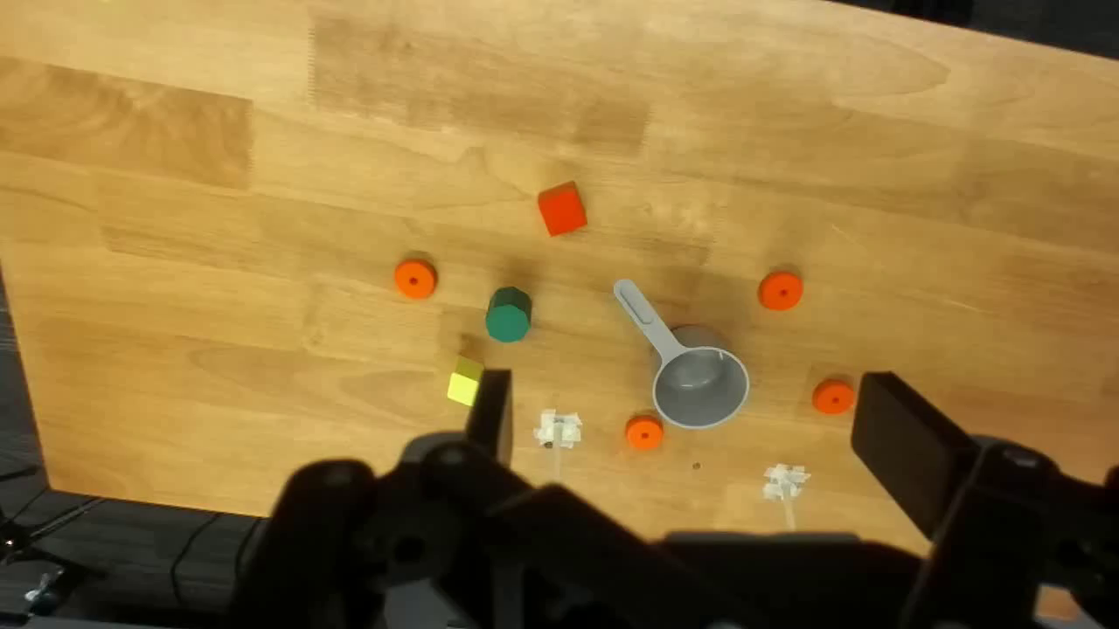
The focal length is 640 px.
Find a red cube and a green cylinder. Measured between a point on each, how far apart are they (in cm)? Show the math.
Red cube: at (562, 208), depth ≈ 52.3 cm
Green cylinder: at (509, 321), depth ≈ 54.7 cm
Offset in the image plane ≈ 10.4 cm
Depth offset = 54.7 − 52.3 = 2.4 cm
Total distance = √(offset in the image plane² + depth offset²) = √(10.4² + 2.4²) = 10.7 cm
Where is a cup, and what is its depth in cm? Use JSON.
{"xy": [700, 406], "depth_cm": 61.9}
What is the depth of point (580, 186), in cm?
54.6
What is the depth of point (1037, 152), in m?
0.535
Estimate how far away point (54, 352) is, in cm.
61.6
